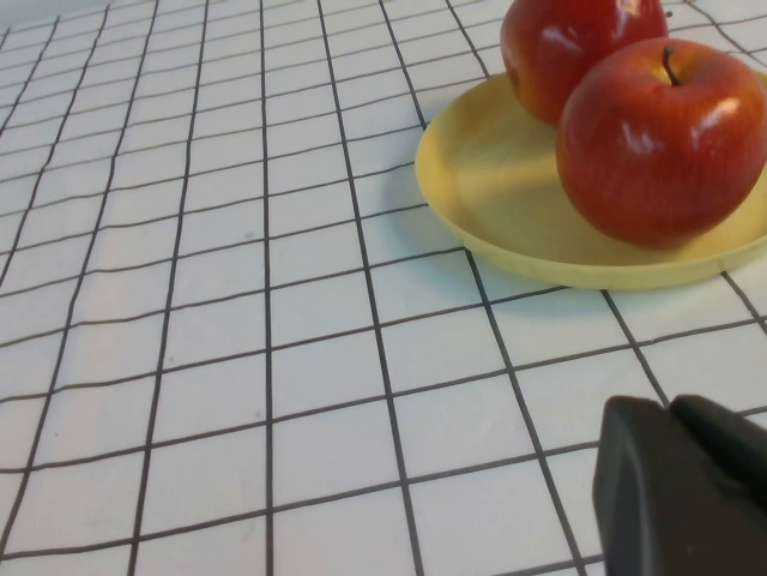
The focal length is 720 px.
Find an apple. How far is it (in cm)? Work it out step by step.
Pixel: (662, 138)
Opposite edges: (621, 239), (703, 46)
Span in pixels = sqrt((703 - 621)^2 + (239 - 46)^2) = 210 px
Actual span: about 7.8 cm
Distance from the camera = focal length * actual span / span in pixels = 720 * 7.8 / 210 = 26.7 cm
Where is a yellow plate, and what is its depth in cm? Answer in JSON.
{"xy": [485, 162], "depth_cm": 37.8}
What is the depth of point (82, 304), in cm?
36.0
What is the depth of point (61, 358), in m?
0.33
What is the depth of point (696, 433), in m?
0.10
